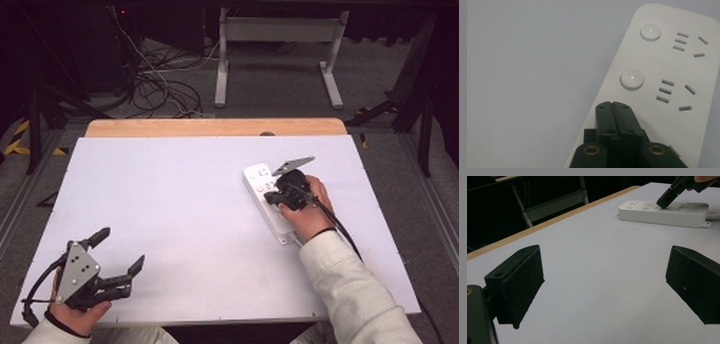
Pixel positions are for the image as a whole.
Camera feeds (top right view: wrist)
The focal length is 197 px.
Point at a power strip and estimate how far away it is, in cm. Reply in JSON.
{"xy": [673, 66], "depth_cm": 12.8}
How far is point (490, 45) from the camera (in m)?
0.180
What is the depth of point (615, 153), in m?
0.070
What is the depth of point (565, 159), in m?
0.137
